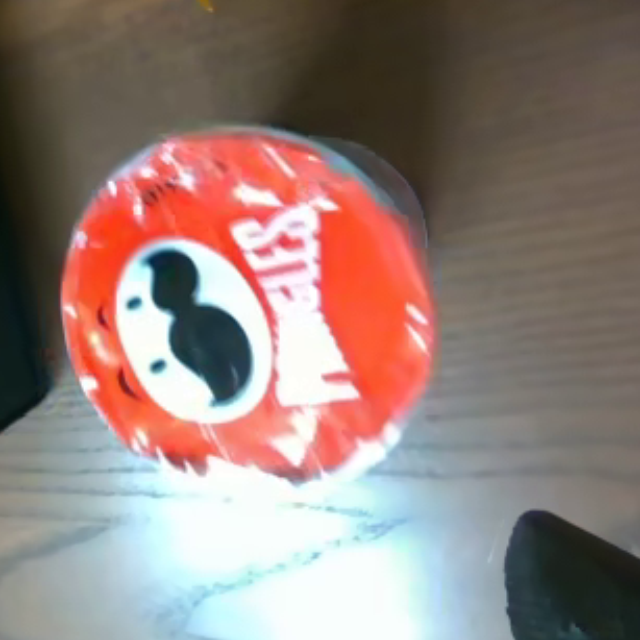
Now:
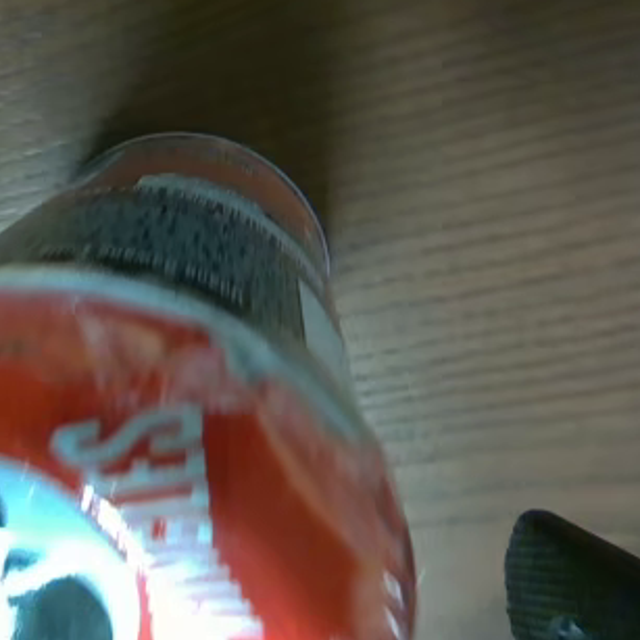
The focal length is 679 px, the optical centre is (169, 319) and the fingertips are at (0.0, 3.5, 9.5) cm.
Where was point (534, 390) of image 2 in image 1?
[601, 353]
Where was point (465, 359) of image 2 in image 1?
[541, 324]
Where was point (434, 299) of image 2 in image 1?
[515, 272]
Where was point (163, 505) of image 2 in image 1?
[290, 277]
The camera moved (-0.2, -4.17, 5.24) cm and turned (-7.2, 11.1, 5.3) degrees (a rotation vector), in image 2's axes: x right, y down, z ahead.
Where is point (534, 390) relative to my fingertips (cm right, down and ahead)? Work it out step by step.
Match in image 1: (601, 353)
Lens distortion: small
Corrected for the turn = (601, 353) rotated by (7.2, -11.1, -5.3) degrees = (434, 237)
Parallax in y = 237 − 390 = -153 px
Pixels from centre = 237 − 319 = -82 px
Depth = (focal length × move down − pixels from centre × move ahead) ÷ parallax = (679 × (-4.17) − (-82) × 5.24) ÷ (-153) = (-2831.43 − (-429.68)) ÷ (-153) = -2401.75 ÷ (-153) = 15.7 cm
Right of the camera = (x − centre x) × depth ÷ focal length = (534 − 169) × 15.7 ÷ 679 = 8.4 cm
Down from the camera = (y − centre y) × depth ÷ focal length = (390 − 319) × 15.7 ÷ 679 = 1.6 cm
Offset = (right, down, depth) − fingertips = (8.4, 1.6, 15.7) − (0.0, 3.5, 9.5) = (8.4, -1.9, 6.2) cm
If I closed now, would that point be between the fingertips? no
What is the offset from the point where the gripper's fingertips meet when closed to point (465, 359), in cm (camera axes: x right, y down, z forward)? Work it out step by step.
Match in image 1: (541, 324)
Lens distortion: small
Corrected for the turn = (541, 324) rotated by (7.2, -11.1, -5.3) degrees = (382, 215)
Parallax in y = 215 − 359 = -144 px
Pixels from centre = 215 − 319 = -104 px
Depth = (focal length × move down − pixels from centre × move ahead) ÷ parallax = (679 × (-4.17) − (-104) × 5.24) ÷ (-144) = (-2831.43 − (-544.96)) ÷ (-144) = -2286.47 ÷ (-144) = 15.9 cm
Right of the camera = (x − centre x) × depth ÷ focal length = (465 − 169) × 15.9 ÷ 679 = 6.9 cm
Down from the camera = (y − centre y) × depth ÷ focal length = (359 − 319) × 15.9 ÷ 679 = 0.9 cm
Offset = (right, down, depth) − fingertips = (6.9, 0.9, 15.9) − (0.0, 3.5, 9.5) = (6.9, -2.6, 6.4) cm
If I closed now, would that point be between the fingertips? no
